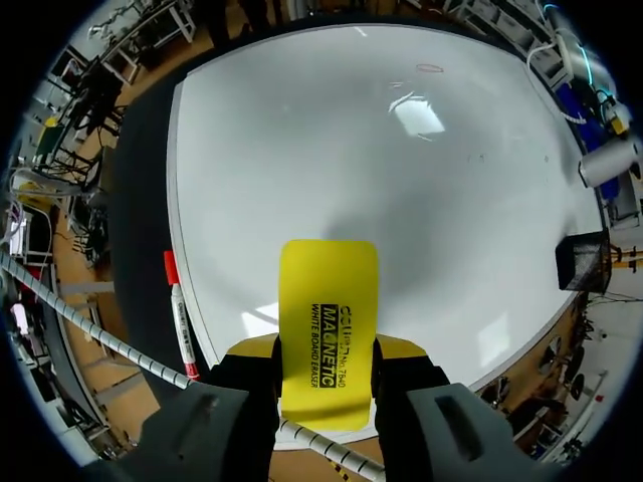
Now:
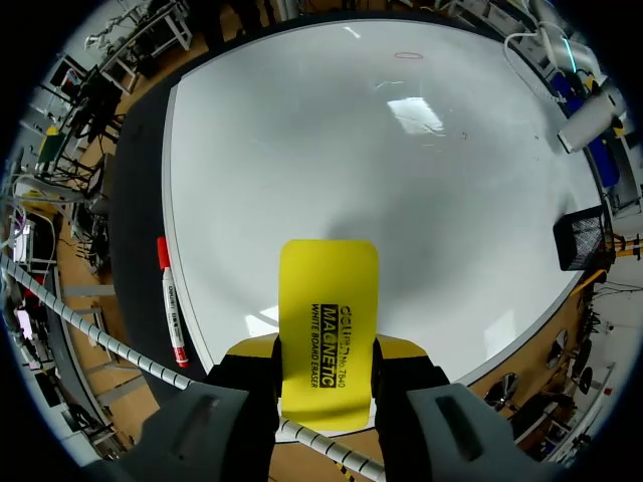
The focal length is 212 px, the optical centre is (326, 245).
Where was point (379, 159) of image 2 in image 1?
[384, 166]
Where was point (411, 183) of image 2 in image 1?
[415, 191]
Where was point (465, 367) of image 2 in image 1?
[462, 370]
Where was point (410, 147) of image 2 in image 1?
[415, 154]
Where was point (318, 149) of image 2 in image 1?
[325, 153]
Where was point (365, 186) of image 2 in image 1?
[370, 193]
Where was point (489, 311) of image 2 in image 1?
[484, 315]
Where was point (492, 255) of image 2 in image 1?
[489, 262]
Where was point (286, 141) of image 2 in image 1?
[293, 143]
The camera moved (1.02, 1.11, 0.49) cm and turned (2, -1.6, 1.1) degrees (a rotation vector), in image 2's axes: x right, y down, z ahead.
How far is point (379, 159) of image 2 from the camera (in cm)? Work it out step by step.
Same point in image 1: (384, 166)
Lens distortion: too large to triangulate
Estimated depth ≈ 19.0 cm
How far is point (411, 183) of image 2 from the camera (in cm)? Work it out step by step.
Same point in image 1: (415, 191)
Lens distortion: too large to triangulate
Estimated depth ≈ 18.6 cm
